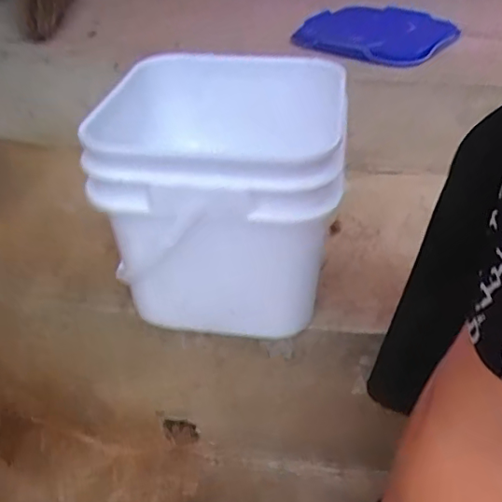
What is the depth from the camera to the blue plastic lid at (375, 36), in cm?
76.7
